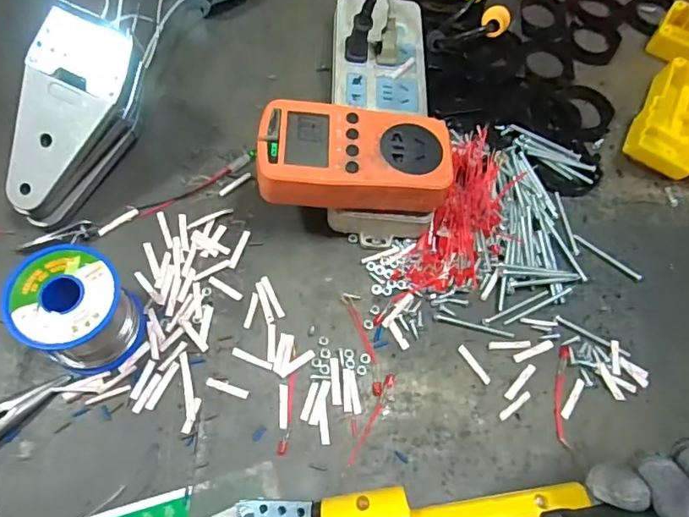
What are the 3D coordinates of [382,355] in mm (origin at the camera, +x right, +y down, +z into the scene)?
(26, 68, 353)

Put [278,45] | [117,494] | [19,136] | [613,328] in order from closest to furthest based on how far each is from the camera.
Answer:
[117,494] < [19,136] < [613,328] < [278,45]

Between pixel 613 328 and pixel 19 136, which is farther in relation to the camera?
pixel 613 328

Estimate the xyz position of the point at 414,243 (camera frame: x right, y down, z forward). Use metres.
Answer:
(0.052, -0.011, 0.387)

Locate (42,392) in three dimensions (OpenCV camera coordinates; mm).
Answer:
(-200, 88, 320)

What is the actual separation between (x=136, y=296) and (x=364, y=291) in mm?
164

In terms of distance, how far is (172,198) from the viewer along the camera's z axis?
15.57 inches

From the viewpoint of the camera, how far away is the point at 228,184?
0.404m

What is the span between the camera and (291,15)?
1.650ft

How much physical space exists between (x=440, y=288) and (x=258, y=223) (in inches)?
5.71

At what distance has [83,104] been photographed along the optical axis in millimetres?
345

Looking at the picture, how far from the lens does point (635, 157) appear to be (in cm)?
44.5

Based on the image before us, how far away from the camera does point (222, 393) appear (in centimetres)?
33.2

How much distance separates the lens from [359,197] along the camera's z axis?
0.343 metres

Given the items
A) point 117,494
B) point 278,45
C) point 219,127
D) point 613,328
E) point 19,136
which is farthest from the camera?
point 278,45

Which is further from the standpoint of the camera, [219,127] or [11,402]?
[219,127]

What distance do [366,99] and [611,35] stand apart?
280 mm

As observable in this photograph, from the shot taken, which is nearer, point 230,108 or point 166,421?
point 166,421

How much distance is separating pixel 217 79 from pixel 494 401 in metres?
0.353

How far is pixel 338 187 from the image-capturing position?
0.334m

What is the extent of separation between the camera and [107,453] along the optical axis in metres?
0.309

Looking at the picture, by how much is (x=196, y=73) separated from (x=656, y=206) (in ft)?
1.336

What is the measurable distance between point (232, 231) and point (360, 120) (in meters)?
0.125
